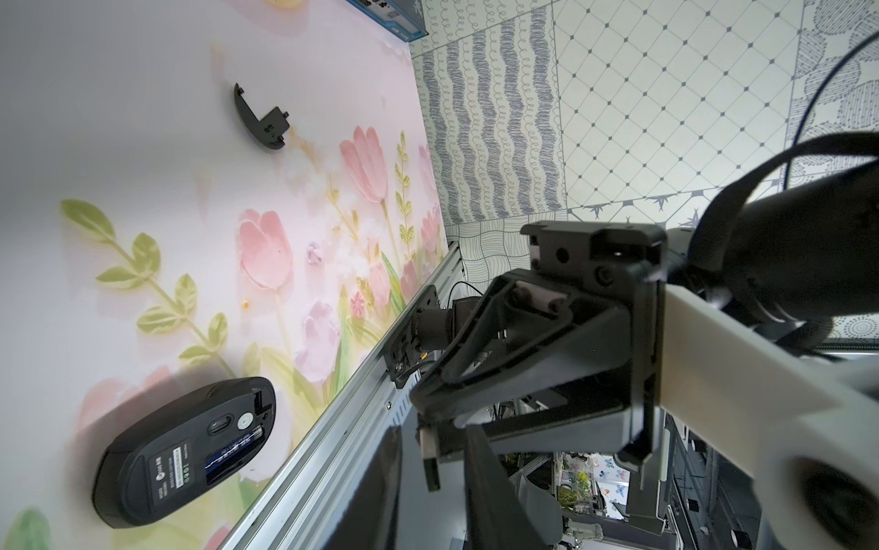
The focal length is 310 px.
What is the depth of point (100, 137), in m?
0.179
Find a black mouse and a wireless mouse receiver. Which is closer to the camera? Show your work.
Black mouse: pixel (191, 452), depth ≈ 18.5 cm
Wireless mouse receiver: pixel (431, 452), depth ≈ 10.3 cm
Depths: 10.3 < 18.5
Closer: wireless mouse receiver
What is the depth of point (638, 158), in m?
0.602
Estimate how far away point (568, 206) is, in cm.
68.0
